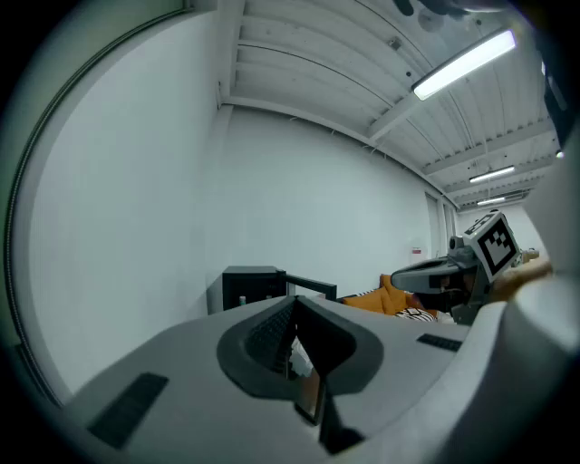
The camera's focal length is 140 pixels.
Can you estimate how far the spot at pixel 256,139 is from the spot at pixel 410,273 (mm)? 1598
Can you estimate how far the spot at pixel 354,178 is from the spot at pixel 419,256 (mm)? 1644
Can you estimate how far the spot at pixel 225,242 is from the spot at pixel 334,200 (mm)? 1189
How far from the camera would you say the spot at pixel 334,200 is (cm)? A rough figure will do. 148
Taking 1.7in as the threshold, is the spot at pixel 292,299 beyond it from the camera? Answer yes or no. Yes.
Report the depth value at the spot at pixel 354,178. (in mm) 1634
